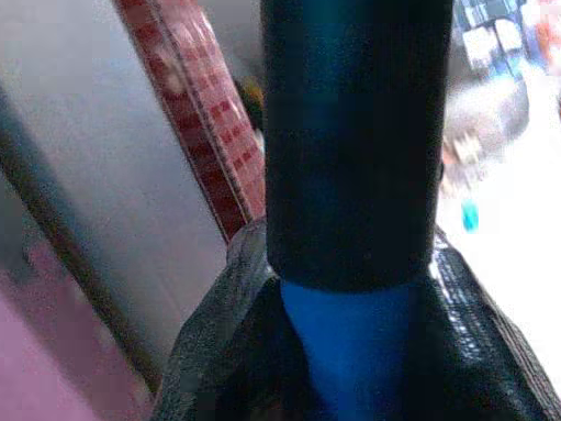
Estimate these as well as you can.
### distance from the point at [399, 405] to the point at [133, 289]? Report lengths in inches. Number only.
34.2

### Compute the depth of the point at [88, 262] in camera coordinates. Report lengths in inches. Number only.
33.3

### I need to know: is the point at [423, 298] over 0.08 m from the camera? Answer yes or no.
no

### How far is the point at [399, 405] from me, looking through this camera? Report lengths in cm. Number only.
6.5

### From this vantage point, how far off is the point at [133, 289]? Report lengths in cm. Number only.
87.0

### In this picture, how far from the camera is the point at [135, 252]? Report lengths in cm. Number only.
83.4

